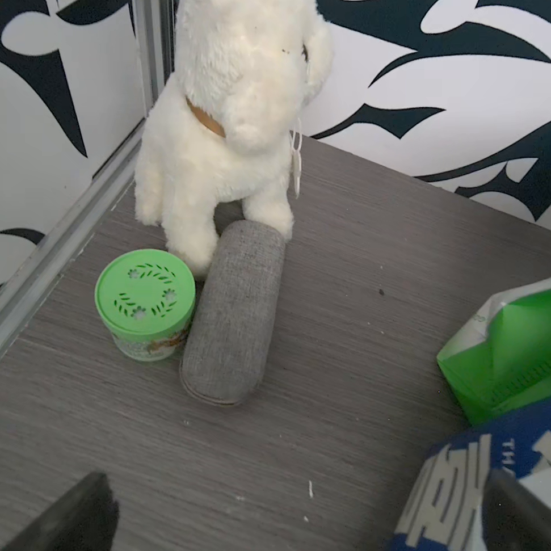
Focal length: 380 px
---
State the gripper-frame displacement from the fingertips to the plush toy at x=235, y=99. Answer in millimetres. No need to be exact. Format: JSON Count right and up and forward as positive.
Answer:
{"right_mm": -33, "up_mm": 75, "forward_mm": 190}
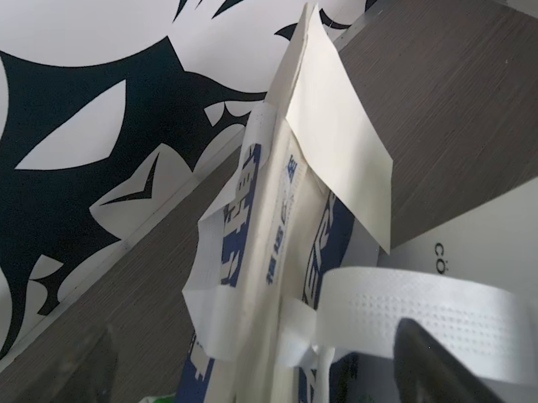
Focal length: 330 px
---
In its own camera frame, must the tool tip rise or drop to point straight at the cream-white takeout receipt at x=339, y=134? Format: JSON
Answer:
{"result": "up"}
